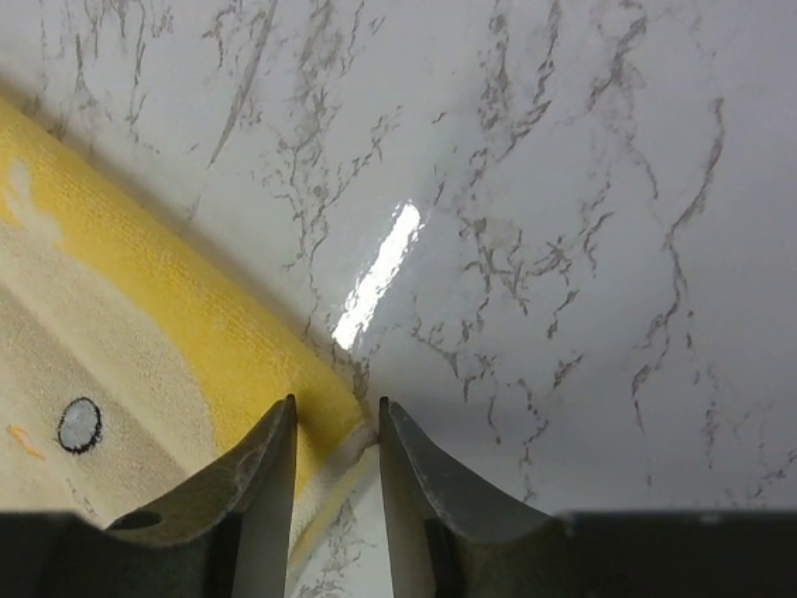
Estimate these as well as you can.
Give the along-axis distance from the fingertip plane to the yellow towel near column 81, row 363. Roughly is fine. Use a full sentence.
Along where the gripper points, the separation between its tips and the yellow towel near column 81, row 363 is 4 centimeters.

